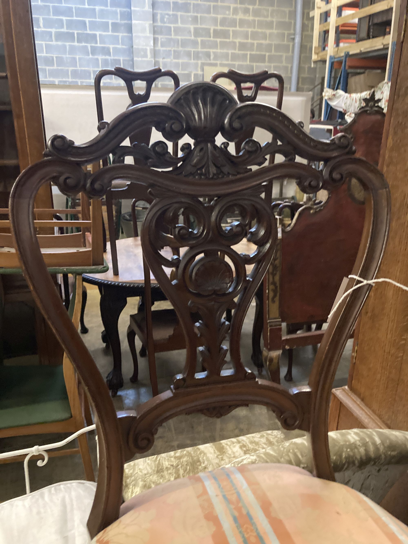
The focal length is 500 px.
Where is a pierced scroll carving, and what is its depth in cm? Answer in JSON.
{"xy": [203, 130], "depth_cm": 61.6}
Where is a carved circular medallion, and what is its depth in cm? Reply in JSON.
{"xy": [211, 276], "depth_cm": 67.3}
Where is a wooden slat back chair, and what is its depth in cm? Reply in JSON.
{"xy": [203, 271], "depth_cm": 66.8}
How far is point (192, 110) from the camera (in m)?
0.612
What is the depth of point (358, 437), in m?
0.861
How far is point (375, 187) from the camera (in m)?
0.666
